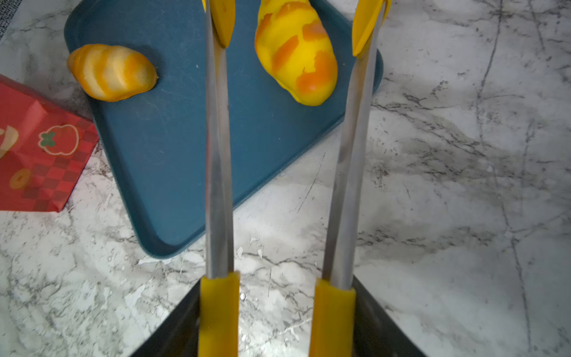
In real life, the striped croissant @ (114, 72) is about 10 centimeters long.
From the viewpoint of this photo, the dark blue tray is 22 centimeters away.
